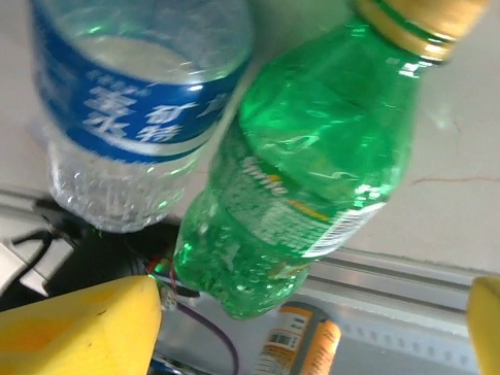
Suppose the blue-labelled bottle @ (136,91) stays put and the green bottle @ (311,163) gets nudged toward it. Seen from the camera, does the green bottle @ (311,163) slide right or left? left
Trimming the image from the top edge downward, which of the green bottle @ (311,163) or the blue-labelled bottle @ (136,91) stays visible longer? the green bottle
Which horizontal direction in the image must a gripper holding the blue-labelled bottle @ (136,91) go to deliver it to the green bottle @ (311,163), left or right? right
